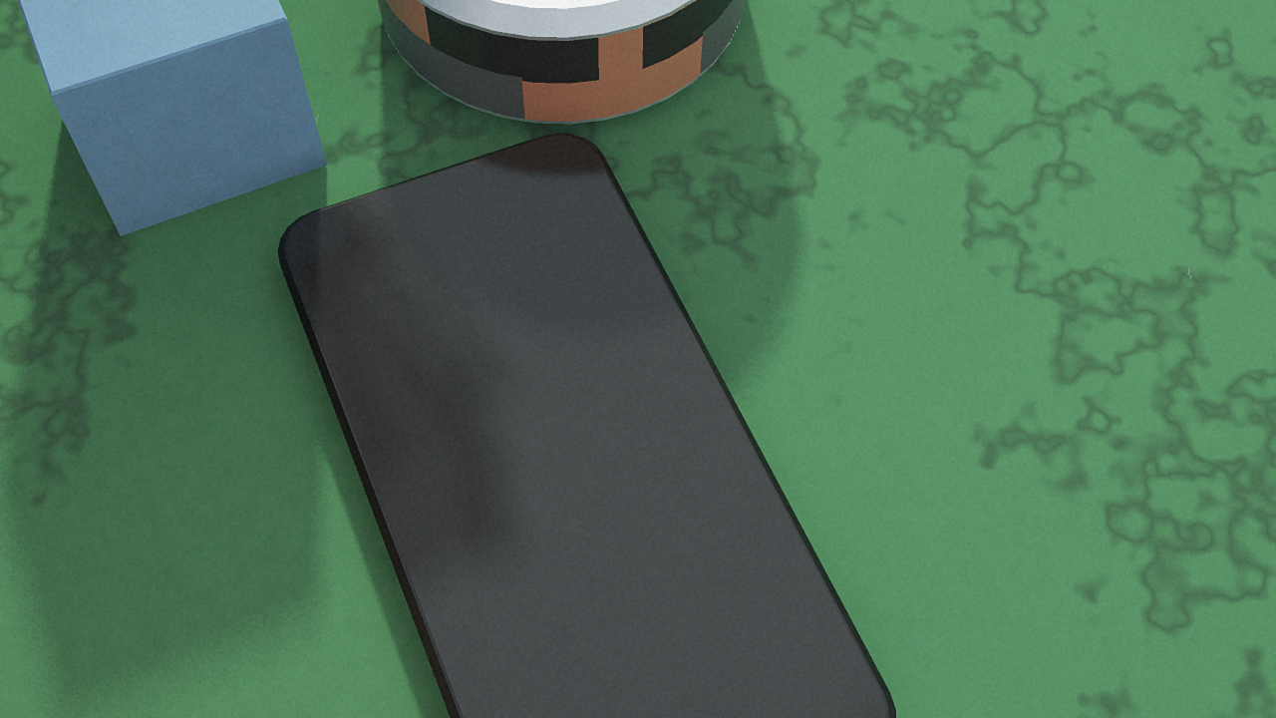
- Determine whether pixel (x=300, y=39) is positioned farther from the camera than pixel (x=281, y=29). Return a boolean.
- True
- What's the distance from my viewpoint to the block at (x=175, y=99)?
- Approximately 28.3 centimetres.
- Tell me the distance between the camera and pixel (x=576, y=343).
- Approximately 28.6 centimetres.
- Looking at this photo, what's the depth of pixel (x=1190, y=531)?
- Approximately 27.7 centimetres.
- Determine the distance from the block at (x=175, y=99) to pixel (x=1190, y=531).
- Approximately 21.0 centimetres.
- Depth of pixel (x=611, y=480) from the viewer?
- Approximately 27.2 centimetres.
